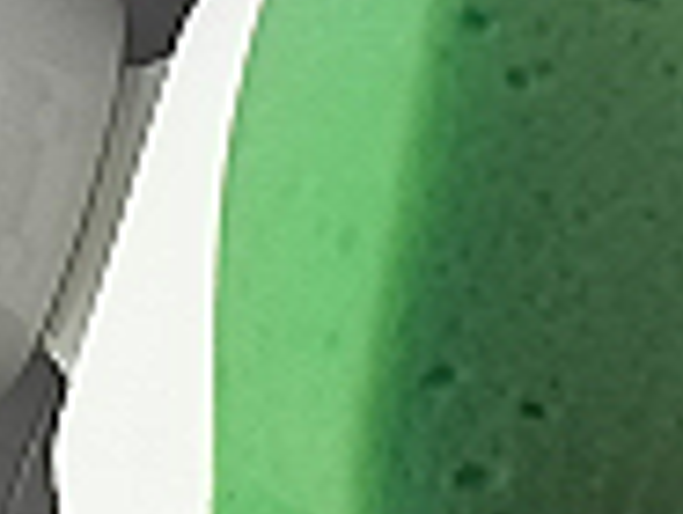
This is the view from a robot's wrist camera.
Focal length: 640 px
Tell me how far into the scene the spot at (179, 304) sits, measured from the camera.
Around 0.273 m.
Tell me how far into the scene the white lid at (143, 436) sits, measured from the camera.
Around 0.268 m.
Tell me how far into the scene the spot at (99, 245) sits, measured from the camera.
Around 0.433 m.
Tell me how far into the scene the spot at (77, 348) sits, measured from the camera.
Around 0.431 m.
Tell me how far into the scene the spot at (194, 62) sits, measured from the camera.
Around 0.311 m.
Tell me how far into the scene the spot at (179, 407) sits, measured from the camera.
Around 0.255 m.
